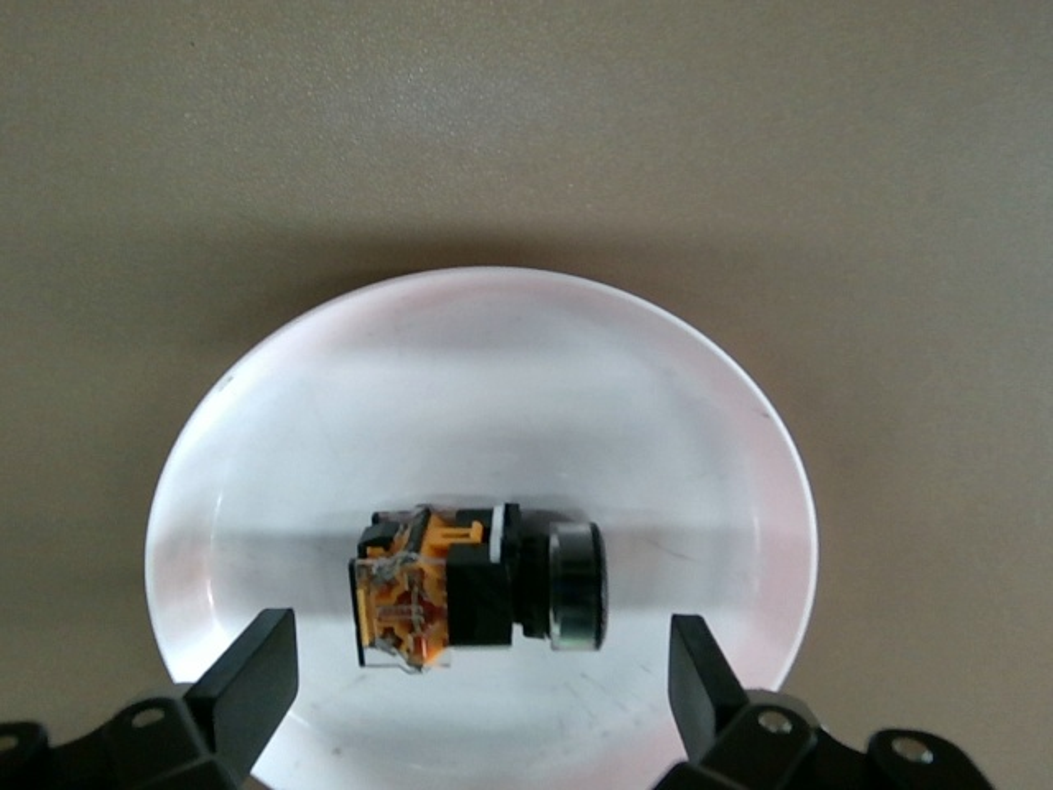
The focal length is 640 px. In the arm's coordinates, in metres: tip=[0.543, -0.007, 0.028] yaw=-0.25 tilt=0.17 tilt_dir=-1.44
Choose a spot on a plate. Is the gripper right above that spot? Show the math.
Plate: pixel (543, 390)
Going straight down, the gripper lands at: (488, 629)
Error right in the image: about 0.018 m
Error up in the image: about 0.056 m
Image right, in the arm's axes = (cos(yaw), sin(yaw)) = (cos(-0.25), sin(-0.25)) = (0.969, -0.247)
Image up, in the arm's axes = (-sin(yaw), cos(yaw)) = (0.247, 0.969)
Move = error right * image right + error up * image up = 0.018 * (0.969, -0.247) + 0.056 * (0.247, 0.969) = (0.031, 0.050) m
Target = tip + move = (0.543, -0.007) + (0.031, 0.050) = (0.574, 0.043) m
Length of the move = sqrt(0.031^2 + 0.050^2) = 0.059 m
Lined up (within 0.02 m)? 0.059 >= 0.02, so no
